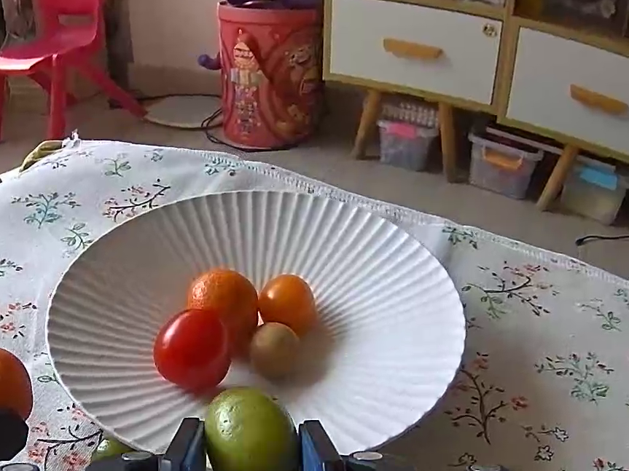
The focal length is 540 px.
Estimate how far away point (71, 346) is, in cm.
24.5
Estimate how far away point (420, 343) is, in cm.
25.3
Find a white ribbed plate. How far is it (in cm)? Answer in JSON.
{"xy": [383, 356], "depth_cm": 26.0}
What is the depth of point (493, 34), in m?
0.866
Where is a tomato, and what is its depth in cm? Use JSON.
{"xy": [192, 352], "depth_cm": 23.7}
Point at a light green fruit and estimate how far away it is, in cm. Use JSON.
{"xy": [253, 448], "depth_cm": 12.9}
